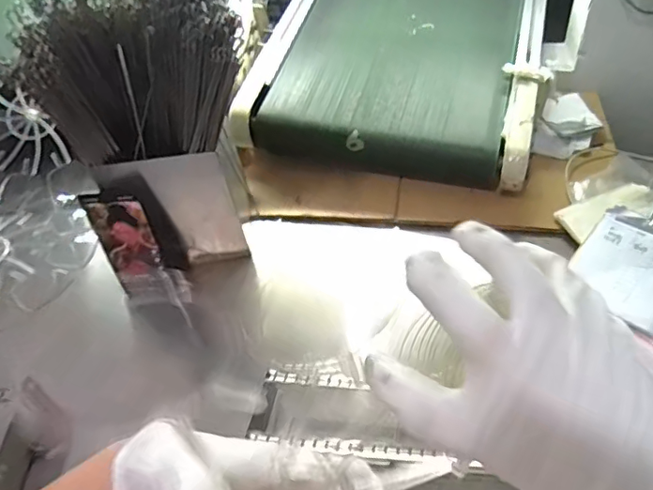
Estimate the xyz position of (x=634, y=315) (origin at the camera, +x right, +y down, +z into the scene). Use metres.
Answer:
(0.400, 0.092, 0.631)

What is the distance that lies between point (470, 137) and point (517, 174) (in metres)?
0.094

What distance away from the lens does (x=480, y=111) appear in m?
0.839

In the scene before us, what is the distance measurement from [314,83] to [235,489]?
0.790 metres

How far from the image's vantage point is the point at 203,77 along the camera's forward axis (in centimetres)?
61.9

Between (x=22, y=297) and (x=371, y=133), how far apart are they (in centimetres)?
53.9

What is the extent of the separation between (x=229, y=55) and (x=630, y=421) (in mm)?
540

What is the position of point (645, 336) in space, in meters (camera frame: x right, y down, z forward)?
(0.401, 0.116, 0.612)

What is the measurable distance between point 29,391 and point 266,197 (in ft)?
1.348

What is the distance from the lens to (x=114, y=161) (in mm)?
714

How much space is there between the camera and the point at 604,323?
0.666 feet

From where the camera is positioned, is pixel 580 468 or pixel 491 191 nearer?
pixel 580 468

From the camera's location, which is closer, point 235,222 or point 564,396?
point 564,396

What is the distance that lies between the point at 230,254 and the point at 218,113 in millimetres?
202

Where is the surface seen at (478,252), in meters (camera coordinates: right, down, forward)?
(0.068, 0.003, 0.228)

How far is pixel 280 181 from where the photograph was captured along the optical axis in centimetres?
92.1

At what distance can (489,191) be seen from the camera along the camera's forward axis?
0.860m

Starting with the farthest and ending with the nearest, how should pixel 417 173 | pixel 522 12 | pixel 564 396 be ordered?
pixel 522 12, pixel 417 173, pixel 564 396

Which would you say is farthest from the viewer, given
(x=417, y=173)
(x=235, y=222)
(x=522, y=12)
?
(x=522, y=12)

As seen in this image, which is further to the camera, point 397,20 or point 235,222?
point 397,20

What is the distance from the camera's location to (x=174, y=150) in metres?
0.702

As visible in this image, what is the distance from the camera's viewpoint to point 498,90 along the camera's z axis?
86.1cm

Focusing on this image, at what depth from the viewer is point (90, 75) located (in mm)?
676
